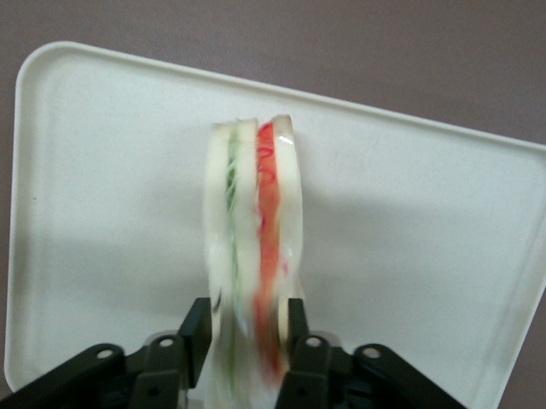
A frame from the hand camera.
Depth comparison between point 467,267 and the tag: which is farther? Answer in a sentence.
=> This image doesn't seem to have a tag in it.
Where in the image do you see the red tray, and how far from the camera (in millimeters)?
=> The camera can't see the red tray from here.
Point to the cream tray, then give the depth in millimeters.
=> 102,170, 223 millimetres
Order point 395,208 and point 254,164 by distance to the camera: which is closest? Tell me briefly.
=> Should be point 254,164.
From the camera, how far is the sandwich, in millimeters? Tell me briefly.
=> About 159 millimetres.
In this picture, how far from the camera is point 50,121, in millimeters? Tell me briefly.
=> Roughly 215 millimetres from the viewpoint.
